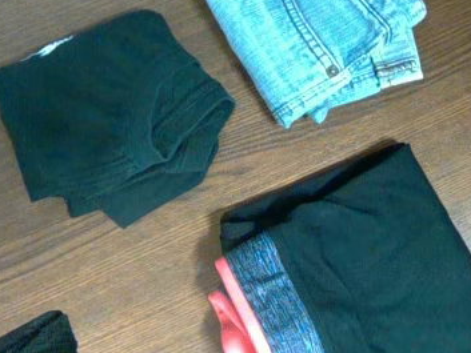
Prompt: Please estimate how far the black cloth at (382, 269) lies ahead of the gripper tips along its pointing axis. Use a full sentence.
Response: The approach depth from the fingertips to the black cloth at (382, 269) is about 205 millimetres.

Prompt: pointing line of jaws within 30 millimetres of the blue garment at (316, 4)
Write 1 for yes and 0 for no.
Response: 0

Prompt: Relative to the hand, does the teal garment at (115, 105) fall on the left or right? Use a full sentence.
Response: To line up with the teal garment at (115, 105), the gripper must shift left.

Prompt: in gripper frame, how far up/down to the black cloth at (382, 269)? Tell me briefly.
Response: Go 134 millimetres down.

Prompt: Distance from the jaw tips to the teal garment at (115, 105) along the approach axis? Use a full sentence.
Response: Depth-wise, along the approach, the teal garment at (115, 105) lies in front of the fingers by 258 millimetres.

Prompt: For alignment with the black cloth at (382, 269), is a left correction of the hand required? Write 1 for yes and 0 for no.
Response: 0

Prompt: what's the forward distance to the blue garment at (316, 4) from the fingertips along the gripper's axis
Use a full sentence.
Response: Along the tool axis, the blue garment at (316, 4) sits beyond the tool tip by 306 millimetres.

